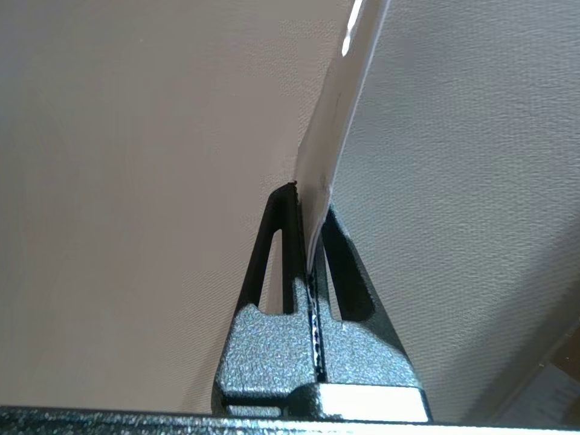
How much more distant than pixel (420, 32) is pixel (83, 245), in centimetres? 20.5 cm, approximately.
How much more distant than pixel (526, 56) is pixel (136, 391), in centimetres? 19.6 cm, approximately.
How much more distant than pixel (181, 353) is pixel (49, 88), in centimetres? 8.7 cm, approximately.
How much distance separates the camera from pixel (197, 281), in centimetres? Its depth is about 24.8 cm.
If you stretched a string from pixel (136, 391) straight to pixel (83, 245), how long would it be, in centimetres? About 13.9 cm.
